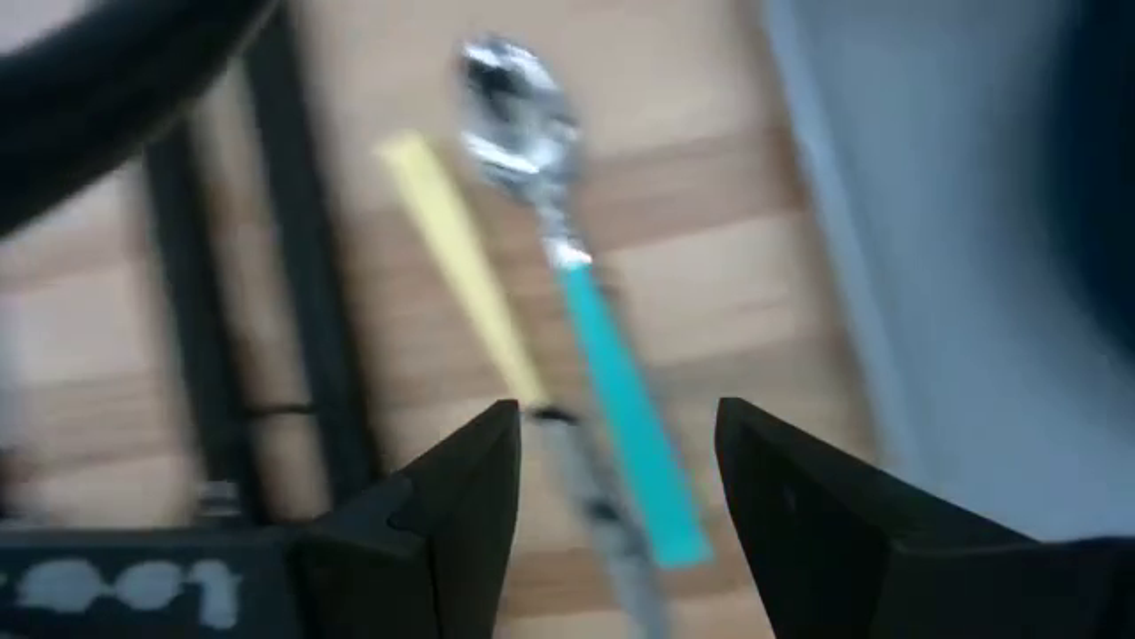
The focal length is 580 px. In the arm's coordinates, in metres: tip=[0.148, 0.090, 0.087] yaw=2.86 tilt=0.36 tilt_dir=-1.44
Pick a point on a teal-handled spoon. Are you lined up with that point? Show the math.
Teal-handled spoon: pixel (594, 357)
Spot straight below the gripper: (642, 371)
Error right in the image ≈ -0.018 m
Error up in the image ≈ 0.005 m
Image right, in the arm's axes = (cos(yaw), sin(yaw)) = (cos(2.86), sin(2.86)) = (-0.961, 0.278)
Image up, in the arm's axes = (-sin(yaw), cos(yaw)) = (-0.278, -0.961)
Move = error right · image right + error up · image up = -0.018 · (-0.961, 0.278) + 0.005 · (-0.278, -0.961) = (0.016, -0.010) m
Goal = tip + move = (0.148, 0.090) + (0.016, -0.010) = (0.164, 0.080) m
Distance to move = √(0.016² + (-0.010)²) = 0.019 m
Lined up (within 0.02 m)? 0.019 < 0.02, so yes
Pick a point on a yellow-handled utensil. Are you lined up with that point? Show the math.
Yellow-handled utensil: pixel (465, 267)
Spot straight below the gripper: (642, 371)
Error right in the image ≈ -0.066 m
Error up in the image ≈ 0.039 m
Image right, in the arm's axes = (cos(yaw), sin(yaw)) = (cos(2.86), sin(2.86)) = (-0.961, 0.278)
Image up, in the arm's axes = (-sin(yaw), cos(yaw)) = (-0.278, -0.961)
Move = error right · image right + error up · image up = -0.066 · (-0.961, 0.278) + 0.039 · (-0.278, -0.961) = (0.053, -0.056) m
Goal = tip + move = (0.148, 0.090) + (0.053, -0.056) = (0.201, 0.034) m
Distance to move = √(0.053² + (-0.056)²) = 0.077 m
Lined up (within 0.02 m)? 0.077 ≥ 0.02, so no
